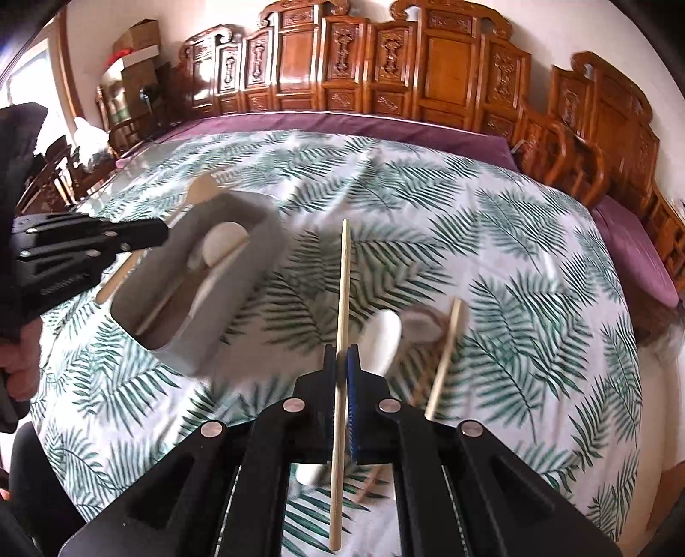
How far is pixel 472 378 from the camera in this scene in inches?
7.94

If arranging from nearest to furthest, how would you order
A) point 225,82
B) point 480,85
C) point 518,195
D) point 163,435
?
point 163,435, point 518,195, point 480,85, point 225,82

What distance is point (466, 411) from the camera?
0.606 ft

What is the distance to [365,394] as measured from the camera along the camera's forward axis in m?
0.087

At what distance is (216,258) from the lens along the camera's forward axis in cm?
27.2

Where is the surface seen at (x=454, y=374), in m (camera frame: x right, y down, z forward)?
(0.099, 0.073, 0.206)

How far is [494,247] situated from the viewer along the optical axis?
0.973 ft

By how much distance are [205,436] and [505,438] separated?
0.731 feet

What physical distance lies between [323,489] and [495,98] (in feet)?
4.132

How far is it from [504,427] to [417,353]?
10.8cm

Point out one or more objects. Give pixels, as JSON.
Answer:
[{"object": "chopstick", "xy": [343, 291]}]

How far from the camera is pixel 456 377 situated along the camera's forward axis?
0.204 meters

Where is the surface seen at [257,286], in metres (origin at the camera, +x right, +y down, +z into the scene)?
(-0.088, -0.003, 0.270)

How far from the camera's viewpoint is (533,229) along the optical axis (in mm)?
318

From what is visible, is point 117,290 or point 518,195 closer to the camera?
point 117,290

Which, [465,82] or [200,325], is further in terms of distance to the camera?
[465,82]

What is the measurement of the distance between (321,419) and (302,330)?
16.5 cm

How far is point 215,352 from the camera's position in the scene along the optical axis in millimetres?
224
